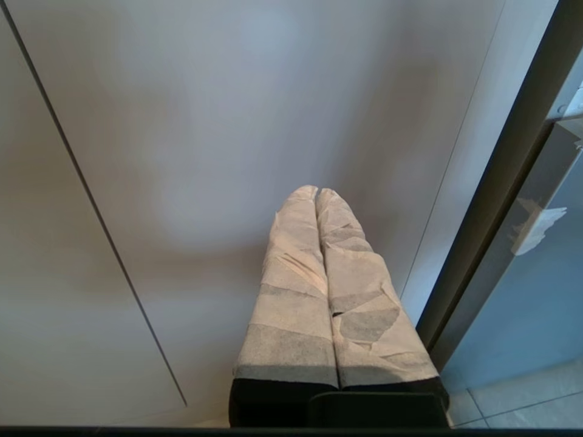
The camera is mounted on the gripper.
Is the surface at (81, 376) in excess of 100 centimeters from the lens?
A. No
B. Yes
A
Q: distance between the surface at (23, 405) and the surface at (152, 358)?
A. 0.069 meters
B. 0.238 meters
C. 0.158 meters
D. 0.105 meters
B
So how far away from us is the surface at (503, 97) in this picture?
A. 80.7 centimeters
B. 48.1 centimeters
B
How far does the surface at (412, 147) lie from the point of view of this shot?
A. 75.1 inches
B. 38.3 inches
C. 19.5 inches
C
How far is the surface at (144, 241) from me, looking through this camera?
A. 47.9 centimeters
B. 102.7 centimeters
A
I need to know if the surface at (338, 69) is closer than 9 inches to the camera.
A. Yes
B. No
B
